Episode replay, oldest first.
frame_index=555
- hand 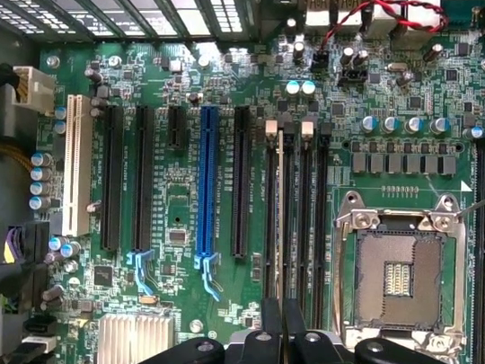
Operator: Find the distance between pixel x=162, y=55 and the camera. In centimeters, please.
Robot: ~22.6 centimeters
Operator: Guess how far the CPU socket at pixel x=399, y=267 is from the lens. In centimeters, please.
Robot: ~20.8 centimeters
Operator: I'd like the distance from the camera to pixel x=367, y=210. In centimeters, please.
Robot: ~20.6 centimeters
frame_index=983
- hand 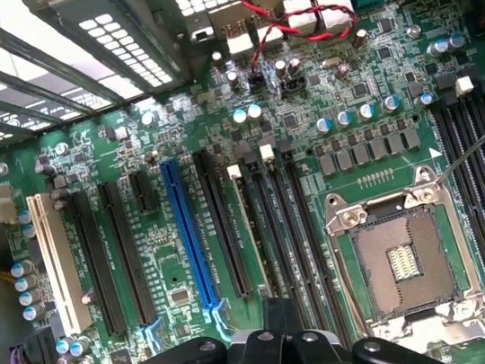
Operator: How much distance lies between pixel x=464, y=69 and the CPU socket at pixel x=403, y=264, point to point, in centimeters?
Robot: ~12.1 centimeters
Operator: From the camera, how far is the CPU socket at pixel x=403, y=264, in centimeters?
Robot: ~20.8 centimeters
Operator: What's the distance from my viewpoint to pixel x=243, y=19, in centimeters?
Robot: ~20.0 centimeters
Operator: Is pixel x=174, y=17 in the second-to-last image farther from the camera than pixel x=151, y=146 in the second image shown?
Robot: no
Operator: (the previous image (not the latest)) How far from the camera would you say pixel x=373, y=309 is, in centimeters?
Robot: ~20.8 centimeters
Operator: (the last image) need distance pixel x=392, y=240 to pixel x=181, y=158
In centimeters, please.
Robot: ~13.6 centimeters
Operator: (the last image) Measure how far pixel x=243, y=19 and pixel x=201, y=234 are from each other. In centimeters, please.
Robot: ~12.9 centimeters
